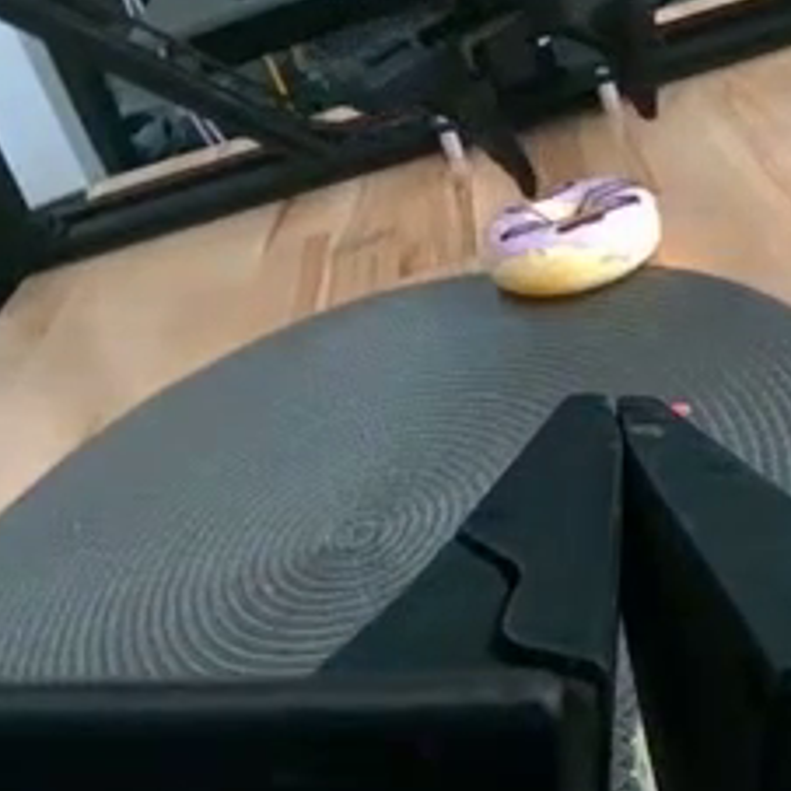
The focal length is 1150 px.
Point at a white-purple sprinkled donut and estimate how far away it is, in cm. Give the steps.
Location: (572, 239)
Endpoints: (491, 272), (657, 206)
Span in pixels = sqrt((657 - 491)^2 + (272 - 206)^2) = 179 px
True span ≈ 7.9 cm
Distance from the camera = focal length * true span / span in pixels = 1150 * 7.9 / 179 = 50.8 cm
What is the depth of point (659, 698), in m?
0.084
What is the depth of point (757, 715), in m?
0.063
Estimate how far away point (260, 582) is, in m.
0.387
